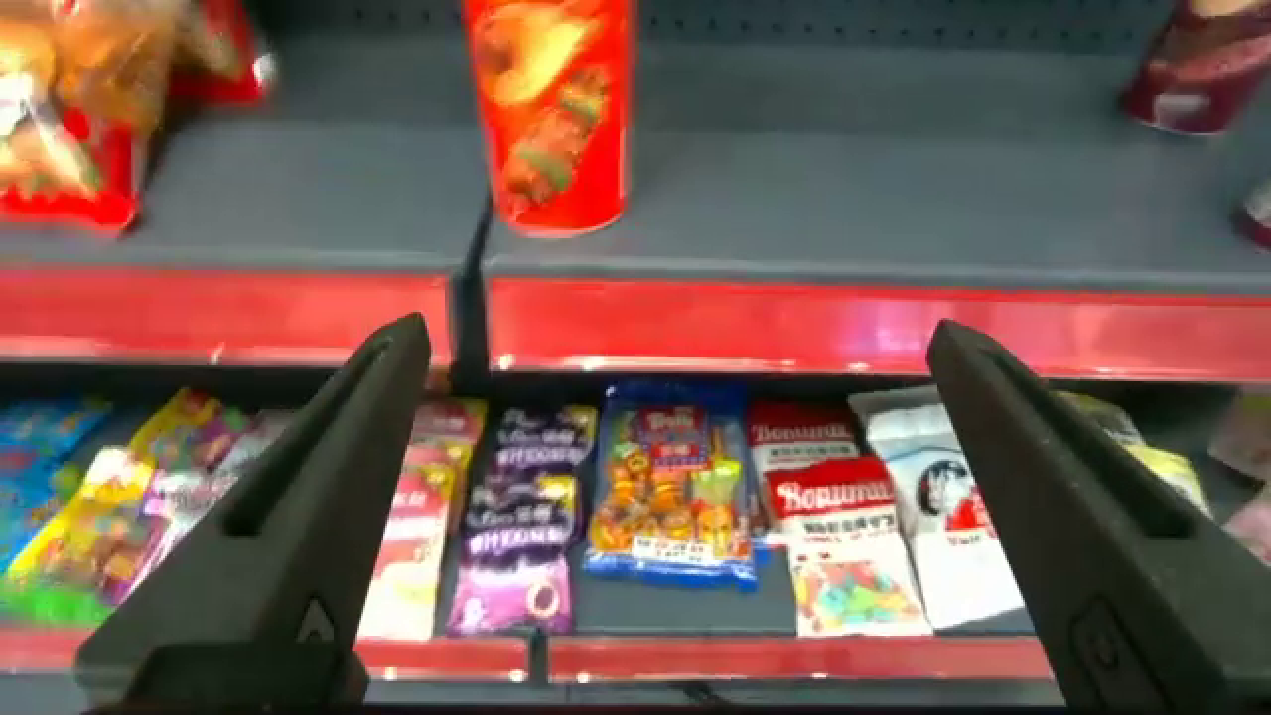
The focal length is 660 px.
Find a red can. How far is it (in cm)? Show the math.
Pixel: (551, 110)
Edges: (483, 117), (626, 117)
Span in the image = 626 - 483 = 143 px
Real span ≈ 6.1 cm
Distance = focal length * real span / span in the image = 660 * 6.1 / 143 = 28.2 cm
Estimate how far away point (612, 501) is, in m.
0.638
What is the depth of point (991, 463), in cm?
10.6
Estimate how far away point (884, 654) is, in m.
0.606
